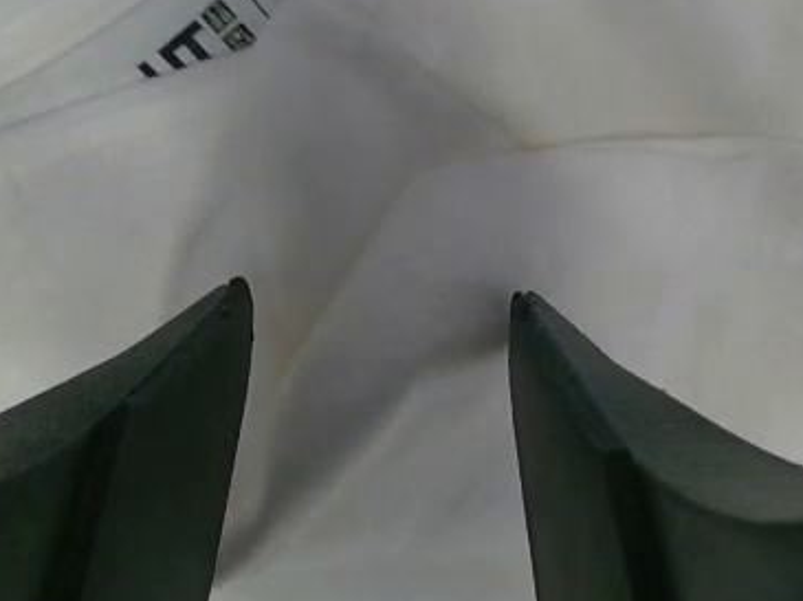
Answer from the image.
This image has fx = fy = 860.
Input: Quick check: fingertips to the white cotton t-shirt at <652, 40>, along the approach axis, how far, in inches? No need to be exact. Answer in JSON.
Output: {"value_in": 2}
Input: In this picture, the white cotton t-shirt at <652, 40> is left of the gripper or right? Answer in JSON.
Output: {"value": "right"}
